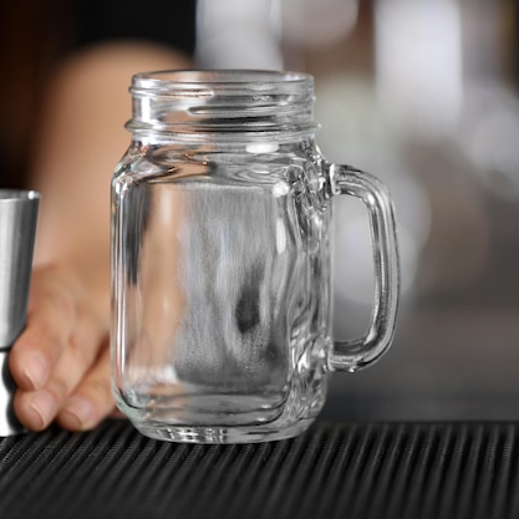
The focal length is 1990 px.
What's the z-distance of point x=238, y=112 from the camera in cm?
~70.0 cm
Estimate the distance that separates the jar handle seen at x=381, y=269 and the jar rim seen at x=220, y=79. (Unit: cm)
~9.0 cm
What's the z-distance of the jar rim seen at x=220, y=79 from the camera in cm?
~71.9 cm
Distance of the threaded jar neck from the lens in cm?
~70.0 cm
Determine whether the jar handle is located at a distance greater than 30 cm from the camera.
Yep
